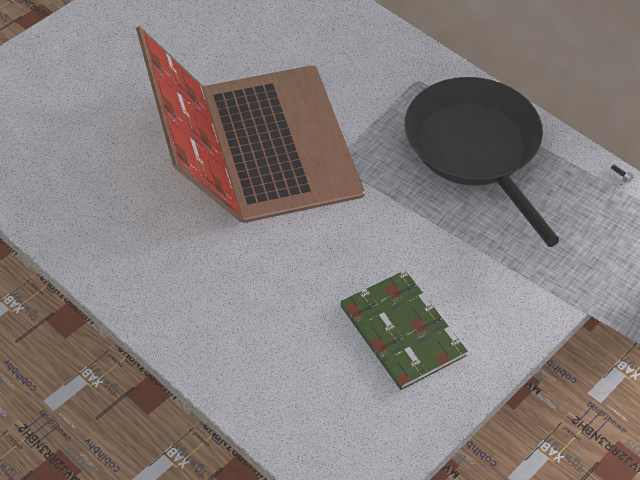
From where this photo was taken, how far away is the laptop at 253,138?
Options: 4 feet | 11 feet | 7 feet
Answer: 7 feet
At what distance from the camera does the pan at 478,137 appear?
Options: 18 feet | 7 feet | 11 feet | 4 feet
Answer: 7 feet
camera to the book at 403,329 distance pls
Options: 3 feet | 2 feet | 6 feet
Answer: 6 feet
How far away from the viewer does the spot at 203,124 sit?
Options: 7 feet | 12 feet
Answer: 7 feet
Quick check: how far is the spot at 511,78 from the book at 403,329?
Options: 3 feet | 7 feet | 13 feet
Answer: 3 feet
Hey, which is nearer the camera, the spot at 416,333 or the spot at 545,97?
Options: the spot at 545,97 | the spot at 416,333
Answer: the spot at 416,333
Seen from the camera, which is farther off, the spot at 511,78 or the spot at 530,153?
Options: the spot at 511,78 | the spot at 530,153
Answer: the spot at 511,78
